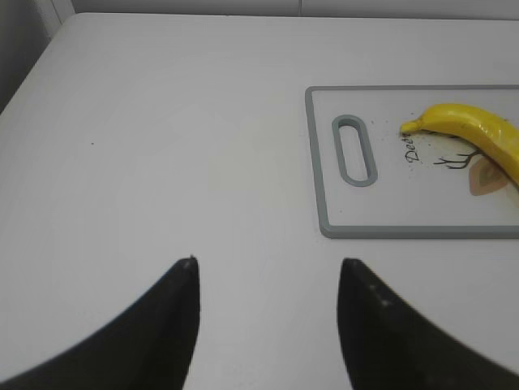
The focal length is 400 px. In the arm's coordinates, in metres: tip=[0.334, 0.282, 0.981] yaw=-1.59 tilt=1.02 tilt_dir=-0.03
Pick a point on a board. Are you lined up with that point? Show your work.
Board: at (324, 195)
Where the gripper would land if it went straight down: below the image
Error right in the image ≈ 0.066 m
Error up in the image ≈ 0.197 m
Image right, in the arm's axes = (cos(yaw), sin(yaw)) = (cos(-1.59), sin(-1.59)) = (-0.019, -1.000)
Image up, in the arm's axes = (-sin(yaw), cos(yaw)) = (1.000, -0.019)
Move = error right × image right + error up × image up = 0.066 × (-0.019, -1.000) + 0.197 × (1.000, -0.019) = (0.196, -0.070) m
New position = tip + move = (0.334, 0.282) + (0.196, -0.070) = (0.530, 0.212) m
Distance to move = √(0.196² + (-0.070)²) = 0.208 m
Lined up (within 0.02 m)? 0.208 ≥ 0.02, so no
